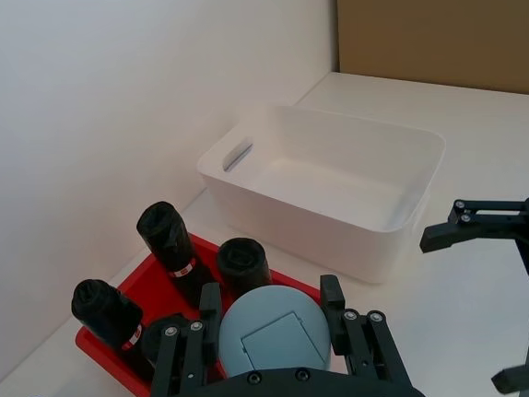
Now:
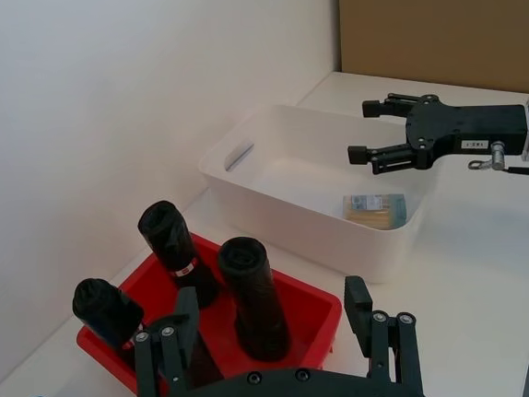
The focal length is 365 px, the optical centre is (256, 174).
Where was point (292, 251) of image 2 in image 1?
[291, 252]
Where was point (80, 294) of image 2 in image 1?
[79, 294]
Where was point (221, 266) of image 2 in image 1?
[220, 267]
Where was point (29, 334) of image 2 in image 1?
[27, 335]
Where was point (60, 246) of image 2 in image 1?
[58, 247]
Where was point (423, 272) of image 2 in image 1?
[421, 272]
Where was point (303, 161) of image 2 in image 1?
[301, 162]
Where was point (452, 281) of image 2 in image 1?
[449, 281]
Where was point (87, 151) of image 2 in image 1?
[85, 152]
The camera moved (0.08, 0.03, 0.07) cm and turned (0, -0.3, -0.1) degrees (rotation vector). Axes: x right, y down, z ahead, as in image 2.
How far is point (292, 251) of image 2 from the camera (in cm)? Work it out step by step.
In image 1: (291, 252)
Lens distortion: small
With the camera's turn undone = (291, 252) rotated by (0, 0.3, 0.1) degrees = (293, 252)
Disparity in x = 293 - 292 = 1 px, too small to triangulate
Depth ≈ 50.3 cm
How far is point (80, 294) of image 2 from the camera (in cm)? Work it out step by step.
In image 1: (79, 294)
Lens distortion: small
With the camera's turn undone = (79, 294) rotated by (0, 0.3, 0.1) degrees = (81, 293)
Disparity in x = 81 - 80 = 1 px, too small to triangulate
Depth ≈ 32.0 cm
